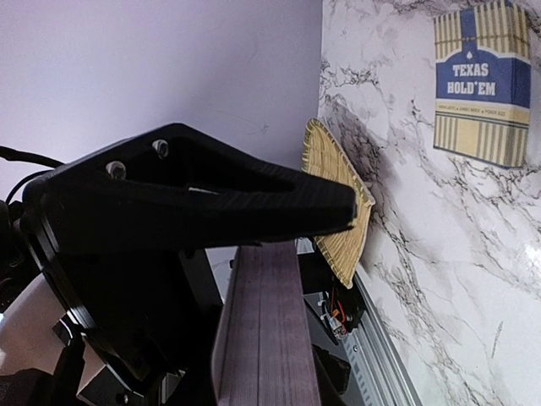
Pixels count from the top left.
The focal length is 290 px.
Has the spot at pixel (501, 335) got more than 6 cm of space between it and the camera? Yes
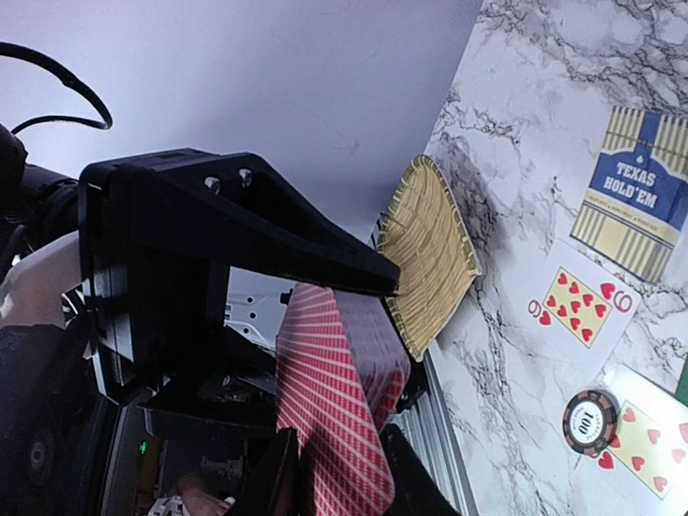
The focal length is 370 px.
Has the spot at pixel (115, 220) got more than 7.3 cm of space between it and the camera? Yes
